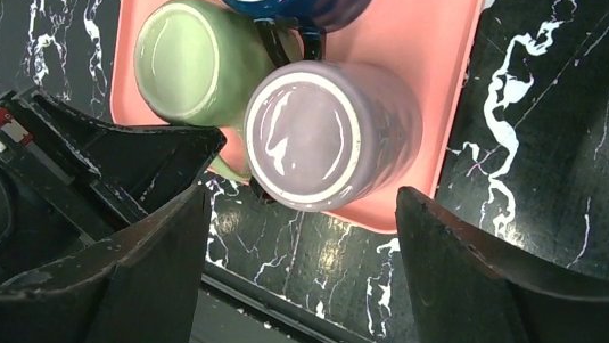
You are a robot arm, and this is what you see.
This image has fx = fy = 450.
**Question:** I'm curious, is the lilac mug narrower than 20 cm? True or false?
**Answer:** True.

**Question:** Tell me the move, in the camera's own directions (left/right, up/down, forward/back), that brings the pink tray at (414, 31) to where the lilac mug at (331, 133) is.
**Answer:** Left by 5.8 cm, then down by 6.7 cm, then back by 5.9 cm.

